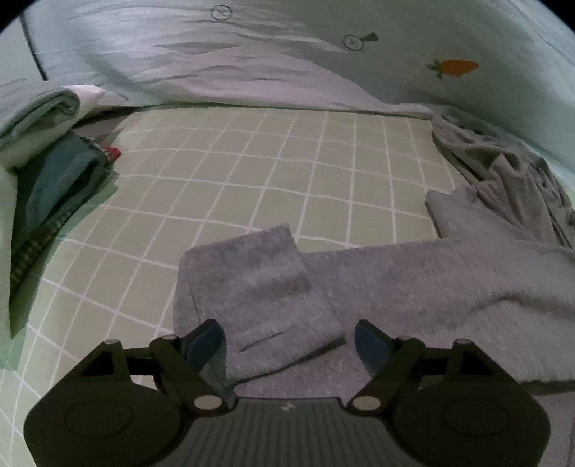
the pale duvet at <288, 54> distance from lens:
28.3 centimetres
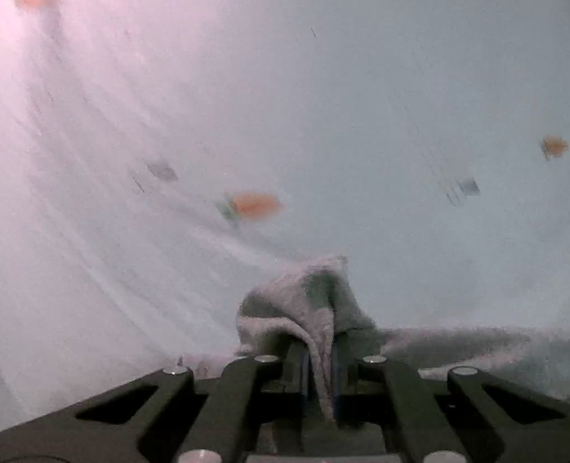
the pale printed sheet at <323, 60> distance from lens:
54.0 centimetres
